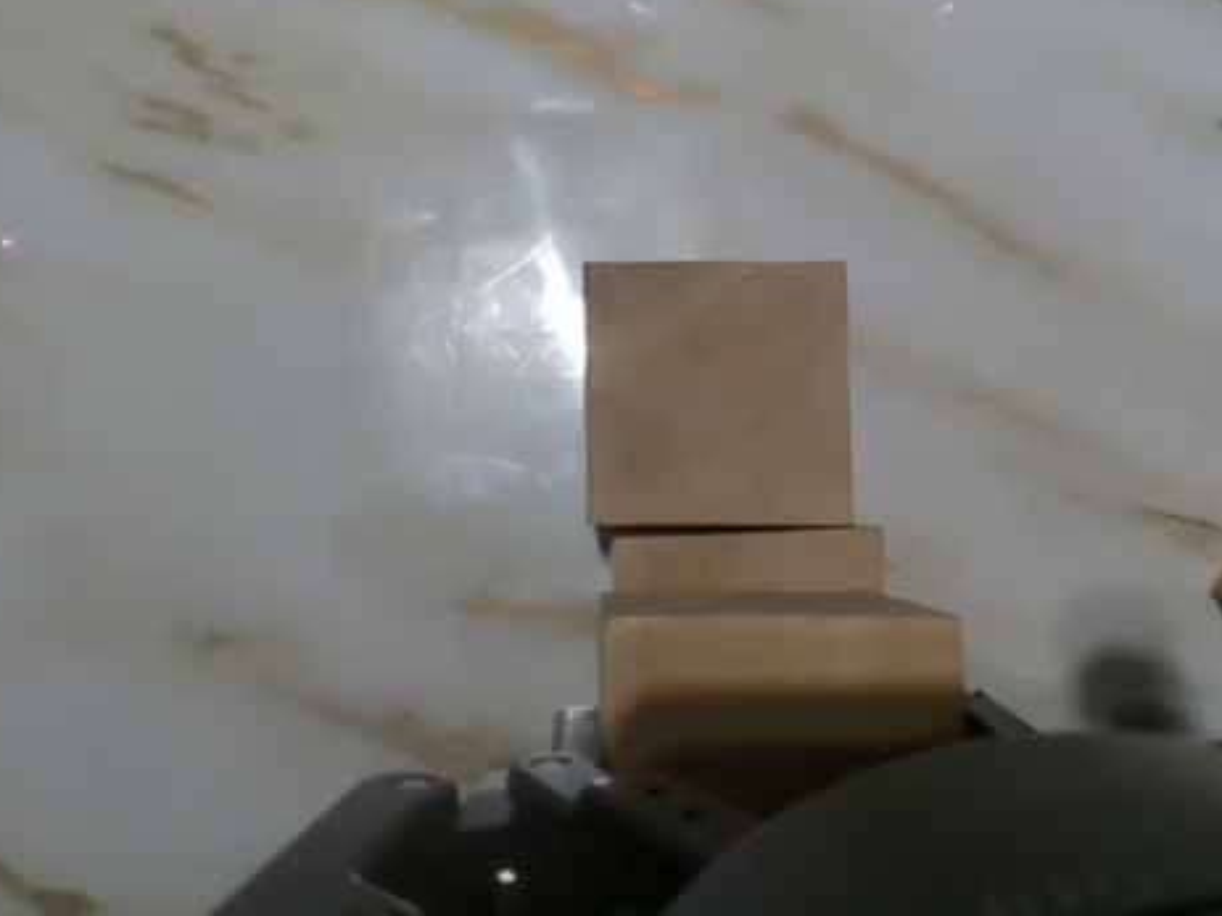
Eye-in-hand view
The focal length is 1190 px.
Determine whether the block at (x=719, y=365) is wider than 3 in.
nope

How far from the camera would you say the block at (x=719, y=365) is?
Maybe 10.2 in.

